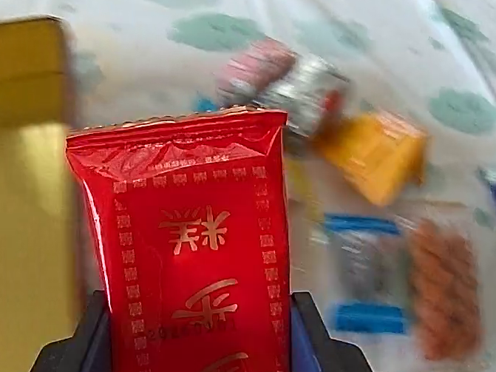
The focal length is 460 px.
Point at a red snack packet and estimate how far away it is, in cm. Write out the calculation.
Position in the image: (187, 210)
Endpoints: (110, 314), (288, 289)
Span in the image = sqrt((288 - 110)^2 + (314 - 289)^2) = 180 px
Actual span ≈ 4.4 cm
Distance = focal length * actual span / span in the image = 460 * 4.4 / 180 = 11.2 cm
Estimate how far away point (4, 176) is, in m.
0.239
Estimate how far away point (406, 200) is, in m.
0.251
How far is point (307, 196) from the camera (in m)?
0.247
